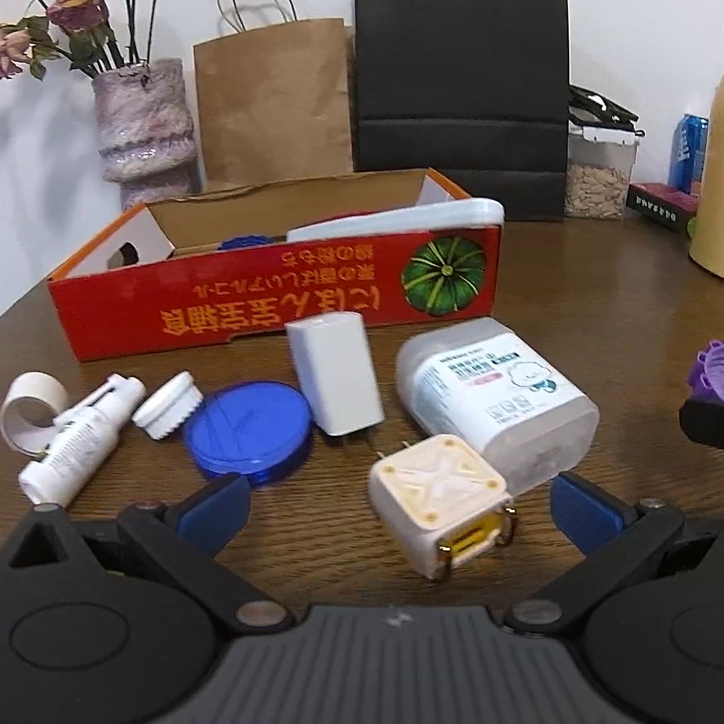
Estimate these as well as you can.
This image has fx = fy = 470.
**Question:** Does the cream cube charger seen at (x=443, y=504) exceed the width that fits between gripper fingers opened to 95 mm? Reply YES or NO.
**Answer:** NO.

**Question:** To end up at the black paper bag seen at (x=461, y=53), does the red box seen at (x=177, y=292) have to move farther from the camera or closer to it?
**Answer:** Farther.

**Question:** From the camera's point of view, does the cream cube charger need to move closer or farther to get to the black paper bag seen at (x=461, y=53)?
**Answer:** Farther.

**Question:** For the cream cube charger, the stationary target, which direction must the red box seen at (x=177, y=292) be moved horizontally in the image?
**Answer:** Right.

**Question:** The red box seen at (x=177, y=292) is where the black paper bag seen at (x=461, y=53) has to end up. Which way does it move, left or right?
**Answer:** Left.

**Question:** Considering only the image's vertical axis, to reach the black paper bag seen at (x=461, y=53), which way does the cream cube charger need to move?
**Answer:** Up.

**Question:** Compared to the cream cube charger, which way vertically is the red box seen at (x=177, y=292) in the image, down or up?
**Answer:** Up.

